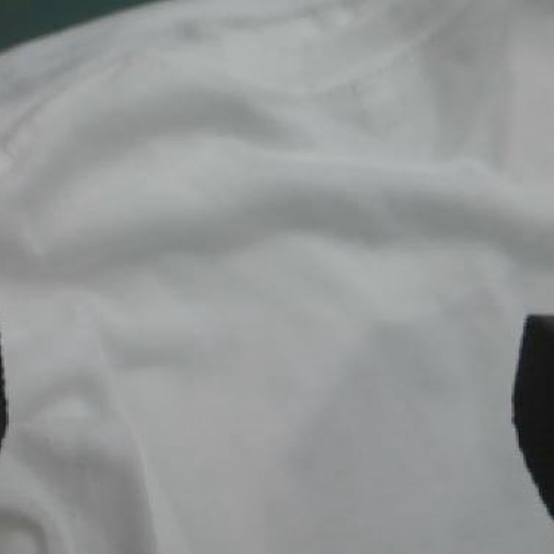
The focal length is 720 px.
Q1. The collar @ column 425, row 6 - up or down from the tool axis in the wrist image?
A1. up

